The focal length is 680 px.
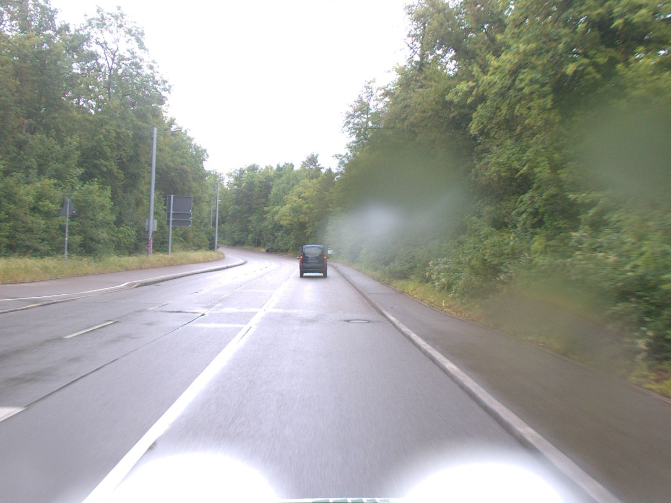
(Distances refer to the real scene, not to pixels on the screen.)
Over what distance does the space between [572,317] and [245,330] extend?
627cm

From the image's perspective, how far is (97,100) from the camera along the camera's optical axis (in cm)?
4431

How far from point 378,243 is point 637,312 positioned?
34.6 metres

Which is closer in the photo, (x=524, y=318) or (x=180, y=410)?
(x=180, y=410)

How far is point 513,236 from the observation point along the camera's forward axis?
59.5ft

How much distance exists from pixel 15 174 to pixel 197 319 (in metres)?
23.1

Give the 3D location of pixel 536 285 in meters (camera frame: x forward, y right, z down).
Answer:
(12.29, 3.63, 0.58)

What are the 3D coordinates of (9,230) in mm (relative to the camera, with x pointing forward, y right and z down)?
(27338, -13202, -819)

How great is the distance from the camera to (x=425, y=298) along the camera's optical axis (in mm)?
20772

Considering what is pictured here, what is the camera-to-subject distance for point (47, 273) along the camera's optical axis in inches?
1043

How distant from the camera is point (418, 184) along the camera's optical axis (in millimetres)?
31423

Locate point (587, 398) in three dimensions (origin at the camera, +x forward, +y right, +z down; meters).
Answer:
(6.98, 2.59, 1.44)

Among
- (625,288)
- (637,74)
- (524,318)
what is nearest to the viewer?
(625,288)

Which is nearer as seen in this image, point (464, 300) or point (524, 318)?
point (524, 318)

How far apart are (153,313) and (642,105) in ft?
38.7

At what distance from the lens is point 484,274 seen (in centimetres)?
1770

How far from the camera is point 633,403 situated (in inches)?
269

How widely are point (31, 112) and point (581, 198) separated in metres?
36.8

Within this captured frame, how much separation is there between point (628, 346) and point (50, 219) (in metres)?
28.5

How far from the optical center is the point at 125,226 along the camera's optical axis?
4403 centimetres

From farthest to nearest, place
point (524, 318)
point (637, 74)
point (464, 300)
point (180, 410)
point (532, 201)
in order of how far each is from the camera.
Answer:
point (464, 300) → point (532, 201) → point (524, 318) → point (637, 74) → point (180, 410)

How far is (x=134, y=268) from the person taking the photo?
38661 mm

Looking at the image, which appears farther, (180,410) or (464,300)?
(464,300)
